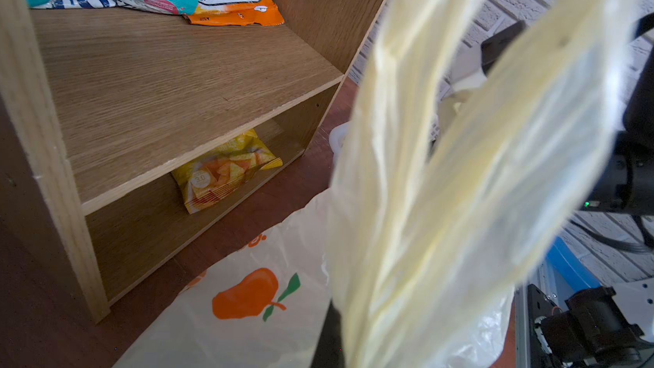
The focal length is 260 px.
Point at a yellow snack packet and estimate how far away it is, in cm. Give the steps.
Location: (211, 175)
Endpoints: (182, 193), (267, 148)
Span in the image = sqrt((267 - 182)**2 + (193 - 148)**2) = 96 px
True span ~ 11.8 cm
Distance from the camera = focal length * true span / span in the image = 260 * 11.8 / 96 = 32.0 cm
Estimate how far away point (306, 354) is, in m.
0.12
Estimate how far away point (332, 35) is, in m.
0.36
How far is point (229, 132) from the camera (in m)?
0.21
